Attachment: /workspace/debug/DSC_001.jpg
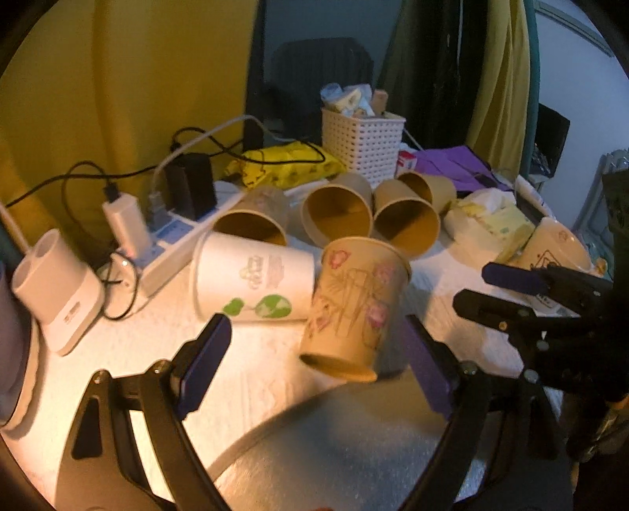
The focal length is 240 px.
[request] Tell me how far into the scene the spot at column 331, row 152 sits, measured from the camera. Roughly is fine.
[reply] 14 inches
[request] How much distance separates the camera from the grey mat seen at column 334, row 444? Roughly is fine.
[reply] 5 inches
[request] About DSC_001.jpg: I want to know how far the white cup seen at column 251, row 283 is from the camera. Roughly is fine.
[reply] 6 inches
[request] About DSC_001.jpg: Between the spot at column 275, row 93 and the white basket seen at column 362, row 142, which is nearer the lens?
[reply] The white basket seen at column 362, row 142
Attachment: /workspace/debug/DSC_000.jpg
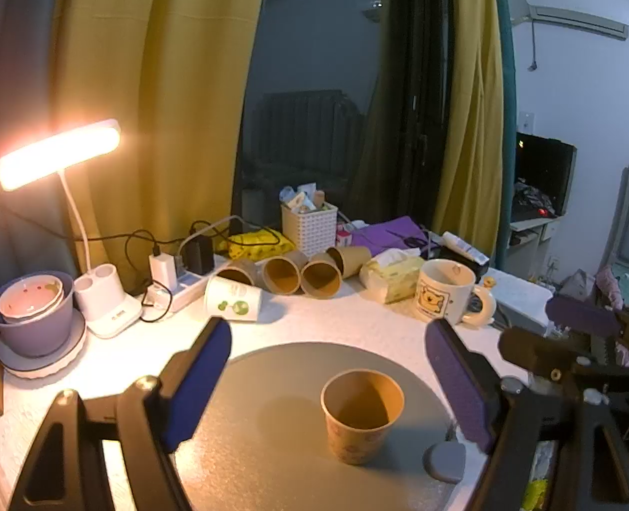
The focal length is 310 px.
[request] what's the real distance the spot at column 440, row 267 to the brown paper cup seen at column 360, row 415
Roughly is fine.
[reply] 13 inches
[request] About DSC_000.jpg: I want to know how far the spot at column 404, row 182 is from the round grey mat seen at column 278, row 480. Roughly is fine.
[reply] 46 inches
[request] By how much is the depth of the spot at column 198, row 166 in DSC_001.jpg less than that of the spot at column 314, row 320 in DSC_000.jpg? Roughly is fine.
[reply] 11 inches
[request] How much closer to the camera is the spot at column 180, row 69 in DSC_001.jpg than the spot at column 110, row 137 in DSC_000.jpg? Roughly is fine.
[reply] 4 inches
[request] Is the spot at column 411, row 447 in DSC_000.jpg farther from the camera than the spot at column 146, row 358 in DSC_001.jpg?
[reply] Yes
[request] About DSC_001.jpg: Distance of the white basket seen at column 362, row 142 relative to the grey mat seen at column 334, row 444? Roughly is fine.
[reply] 13 inches
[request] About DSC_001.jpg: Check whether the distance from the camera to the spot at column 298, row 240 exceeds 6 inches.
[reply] Yes
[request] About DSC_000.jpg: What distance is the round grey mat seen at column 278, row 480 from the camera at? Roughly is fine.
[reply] 9 inches
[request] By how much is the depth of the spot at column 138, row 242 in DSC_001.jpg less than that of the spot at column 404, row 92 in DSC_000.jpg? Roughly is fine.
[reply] 36 inches
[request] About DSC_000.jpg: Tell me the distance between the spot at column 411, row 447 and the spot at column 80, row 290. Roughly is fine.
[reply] 20 inches
